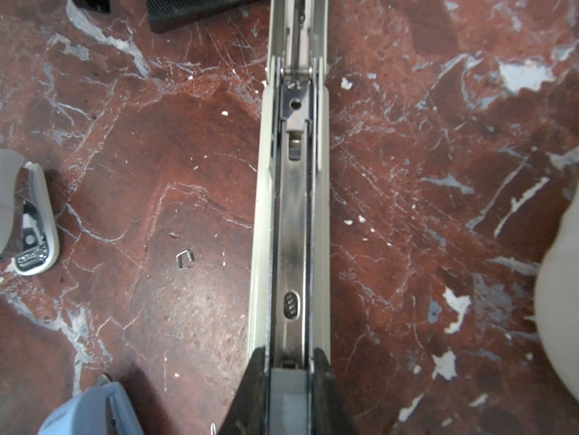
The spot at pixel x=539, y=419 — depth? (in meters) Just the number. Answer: 0.096
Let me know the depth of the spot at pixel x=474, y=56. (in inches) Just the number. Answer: 4.6
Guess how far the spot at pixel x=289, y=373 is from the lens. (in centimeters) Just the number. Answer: 7.8
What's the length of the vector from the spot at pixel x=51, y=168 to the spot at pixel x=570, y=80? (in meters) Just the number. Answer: 0.270
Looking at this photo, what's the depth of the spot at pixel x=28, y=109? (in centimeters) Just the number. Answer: 15.3
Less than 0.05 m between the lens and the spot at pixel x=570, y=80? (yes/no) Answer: no
